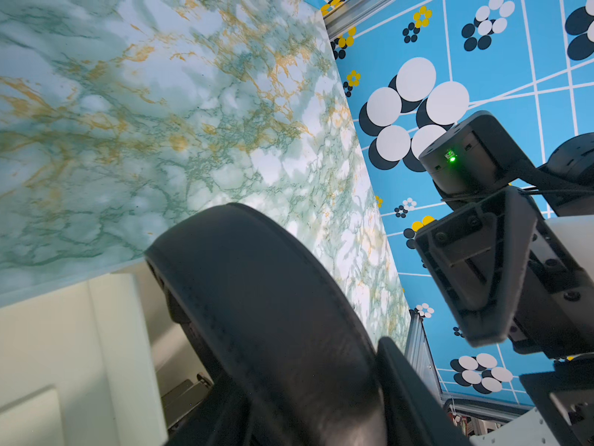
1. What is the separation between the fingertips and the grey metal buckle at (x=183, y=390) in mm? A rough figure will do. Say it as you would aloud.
One hundred thirty-nine millimetres.
